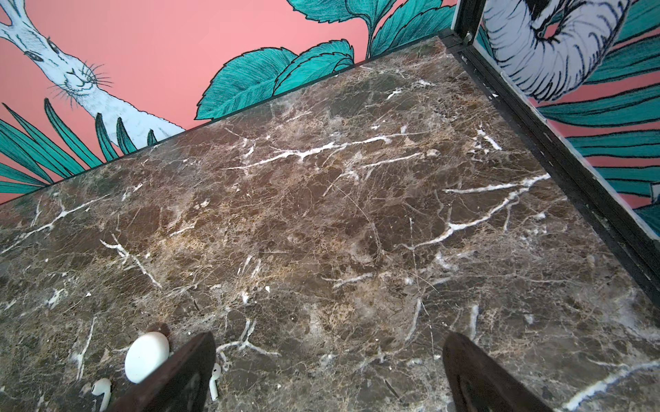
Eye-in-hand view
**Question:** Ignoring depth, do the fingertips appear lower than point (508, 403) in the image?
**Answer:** No.

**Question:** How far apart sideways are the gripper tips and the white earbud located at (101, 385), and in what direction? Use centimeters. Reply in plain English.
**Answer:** The horizontal offset in the image from the tool tip to the white earbud located at (101, 385) is 27.3 cm to the left.

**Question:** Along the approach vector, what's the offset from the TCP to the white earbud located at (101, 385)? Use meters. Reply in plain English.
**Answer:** Moving straight along its axis, the tool tip reaches the level of the white earbud located at (101, 385) after 0.104 m.

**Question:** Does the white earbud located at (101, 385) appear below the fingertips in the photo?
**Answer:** Yes.

